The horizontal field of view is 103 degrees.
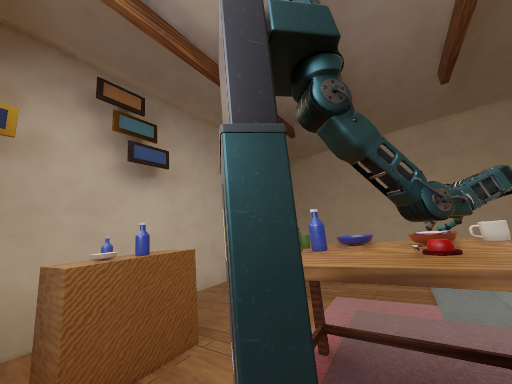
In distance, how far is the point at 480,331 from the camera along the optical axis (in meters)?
1.491

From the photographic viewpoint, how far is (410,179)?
476 mm

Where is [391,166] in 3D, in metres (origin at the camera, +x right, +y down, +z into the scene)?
(0.304, -0.057, 0.462)

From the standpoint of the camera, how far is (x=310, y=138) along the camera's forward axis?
5.612m

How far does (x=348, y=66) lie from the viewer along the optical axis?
315.6 centimetres

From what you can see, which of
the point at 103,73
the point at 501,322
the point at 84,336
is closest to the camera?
the point at 84,336

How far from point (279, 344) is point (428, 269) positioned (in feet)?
1.732

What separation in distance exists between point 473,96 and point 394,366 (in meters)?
5.726

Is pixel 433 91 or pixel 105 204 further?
pixel 433 91

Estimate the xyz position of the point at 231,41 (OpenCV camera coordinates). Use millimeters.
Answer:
(-45, -275, 376)

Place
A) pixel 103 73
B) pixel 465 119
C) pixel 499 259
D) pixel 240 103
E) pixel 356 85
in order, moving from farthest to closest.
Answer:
1. pixel 465 119
2. pixel 356 85
3. pixel 103 73
4. pixel 499 259
5. pixel 240 103

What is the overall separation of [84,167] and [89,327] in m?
1.978

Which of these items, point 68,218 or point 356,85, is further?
point 356,85

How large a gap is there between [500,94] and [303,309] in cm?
687.2

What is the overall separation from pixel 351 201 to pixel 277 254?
6.458 m

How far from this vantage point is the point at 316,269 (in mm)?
737

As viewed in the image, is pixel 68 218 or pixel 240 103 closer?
pixel 240 103

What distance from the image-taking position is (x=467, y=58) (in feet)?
10.594

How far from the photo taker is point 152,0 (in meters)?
2.044

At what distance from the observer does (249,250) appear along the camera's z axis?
0.293 metres

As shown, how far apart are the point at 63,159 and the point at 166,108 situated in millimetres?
1772

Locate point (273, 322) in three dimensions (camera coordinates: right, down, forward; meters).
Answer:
(0.024, 0.177, 0.280)

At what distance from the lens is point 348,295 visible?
2556 millimetres
